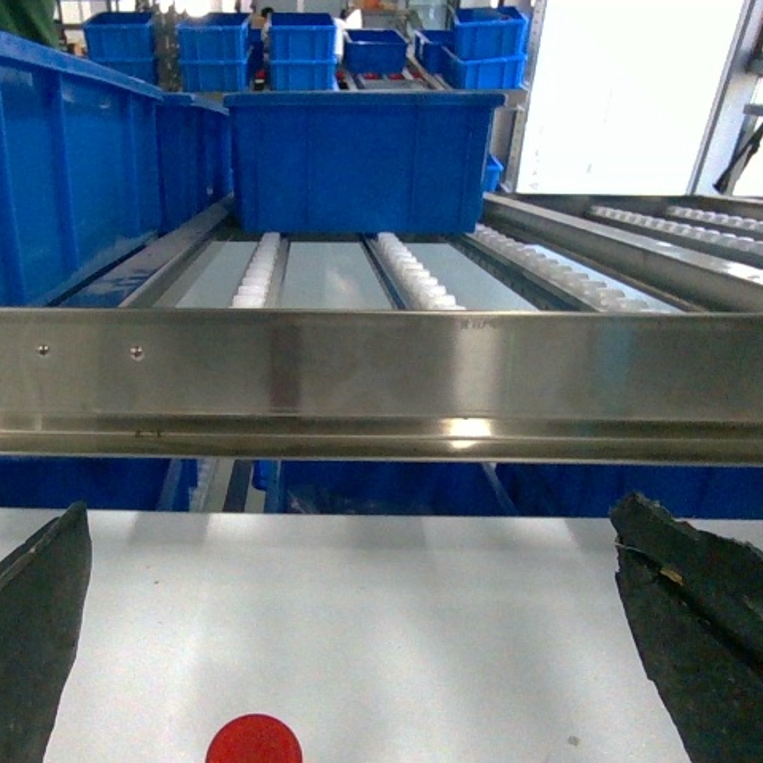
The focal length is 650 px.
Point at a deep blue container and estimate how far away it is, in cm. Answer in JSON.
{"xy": [302, 178], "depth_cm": 83.4}
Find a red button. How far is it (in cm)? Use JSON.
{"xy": [253, 738], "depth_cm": 25.6}
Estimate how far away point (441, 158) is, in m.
0.818
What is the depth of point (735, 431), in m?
0.395
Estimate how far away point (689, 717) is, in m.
0.085
